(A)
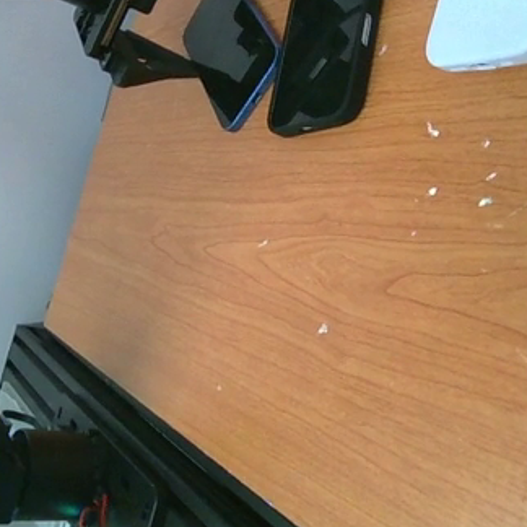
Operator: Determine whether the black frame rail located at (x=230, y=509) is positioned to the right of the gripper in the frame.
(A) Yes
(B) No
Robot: (B)
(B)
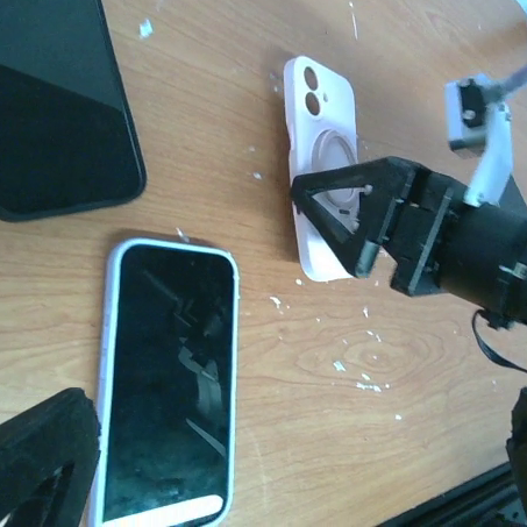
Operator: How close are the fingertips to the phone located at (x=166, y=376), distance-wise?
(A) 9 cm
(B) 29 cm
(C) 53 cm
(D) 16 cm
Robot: (D)
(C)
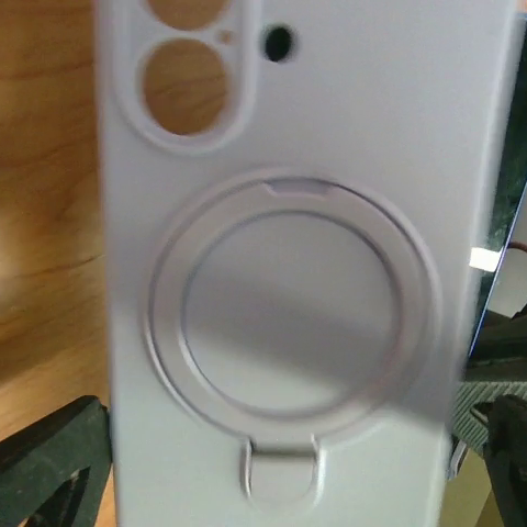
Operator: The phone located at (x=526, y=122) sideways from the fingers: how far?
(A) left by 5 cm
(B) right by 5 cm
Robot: (B)
